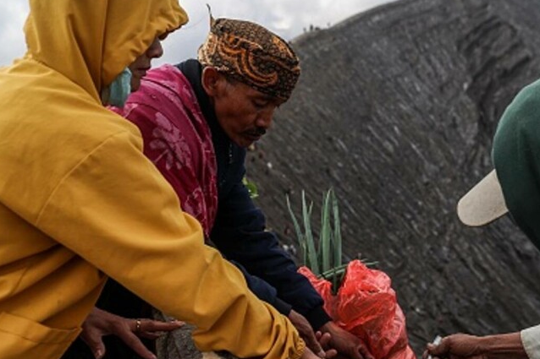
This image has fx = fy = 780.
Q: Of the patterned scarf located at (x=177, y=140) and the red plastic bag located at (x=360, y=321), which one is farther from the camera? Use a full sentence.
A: Comparing the patterned scarf located at (x=177, y=140) and the red plastic bag located at (x=360, y=321), the more distant object is the red plastic bag.
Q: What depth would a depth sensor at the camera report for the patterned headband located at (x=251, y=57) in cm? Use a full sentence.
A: Judging by eye, the patterned headband located at (x=251, y=57) is 170 centimetres from the camera.
